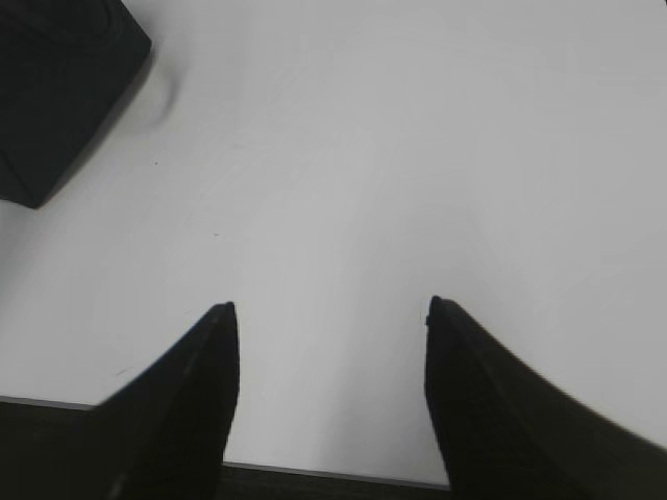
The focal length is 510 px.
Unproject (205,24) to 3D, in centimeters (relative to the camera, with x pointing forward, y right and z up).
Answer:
(57.9, -14.6, 23.3)

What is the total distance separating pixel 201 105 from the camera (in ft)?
1.646

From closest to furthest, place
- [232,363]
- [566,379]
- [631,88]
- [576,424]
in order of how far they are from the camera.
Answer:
[576,424] < [232,363] < [566,379] < [631,88]

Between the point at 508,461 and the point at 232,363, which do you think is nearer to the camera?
the point at 508,461

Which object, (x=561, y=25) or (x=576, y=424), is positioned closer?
(x=576, y=424)

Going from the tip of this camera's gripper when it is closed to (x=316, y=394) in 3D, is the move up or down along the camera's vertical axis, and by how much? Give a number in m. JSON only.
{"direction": "down", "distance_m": 0.082}

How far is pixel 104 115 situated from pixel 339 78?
0.738 ft

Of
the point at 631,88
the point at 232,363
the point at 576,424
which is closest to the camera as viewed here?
the point at 576,424

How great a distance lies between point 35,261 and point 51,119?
11.5 cm

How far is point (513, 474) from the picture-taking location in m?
0.070

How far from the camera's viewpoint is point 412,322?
1.185ft

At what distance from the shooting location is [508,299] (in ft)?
1.204

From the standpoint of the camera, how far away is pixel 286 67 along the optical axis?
20.89 inches

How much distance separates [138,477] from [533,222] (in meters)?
0.387

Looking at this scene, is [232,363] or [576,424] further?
[232,363]

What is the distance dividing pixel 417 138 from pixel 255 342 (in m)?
0.232

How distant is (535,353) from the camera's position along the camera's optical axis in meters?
0.345

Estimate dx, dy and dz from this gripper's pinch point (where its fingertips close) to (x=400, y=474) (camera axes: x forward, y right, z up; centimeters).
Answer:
(18.8, 4.0, -12.1)

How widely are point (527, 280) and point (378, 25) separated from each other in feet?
1.105

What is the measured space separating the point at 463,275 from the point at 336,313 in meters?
0.099

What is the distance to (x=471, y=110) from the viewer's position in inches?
18.85

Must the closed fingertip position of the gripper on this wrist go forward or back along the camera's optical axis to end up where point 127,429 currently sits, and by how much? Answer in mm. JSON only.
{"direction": "back", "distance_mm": 50}

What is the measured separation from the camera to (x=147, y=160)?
1.514ft

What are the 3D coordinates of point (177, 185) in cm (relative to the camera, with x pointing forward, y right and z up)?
(44.3, -13.7, 3.9)

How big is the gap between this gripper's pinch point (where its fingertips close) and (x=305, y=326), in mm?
246

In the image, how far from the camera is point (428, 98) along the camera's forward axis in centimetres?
49.2

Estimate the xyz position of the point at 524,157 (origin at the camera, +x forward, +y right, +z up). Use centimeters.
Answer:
(44.2, 16.2, 6.3)
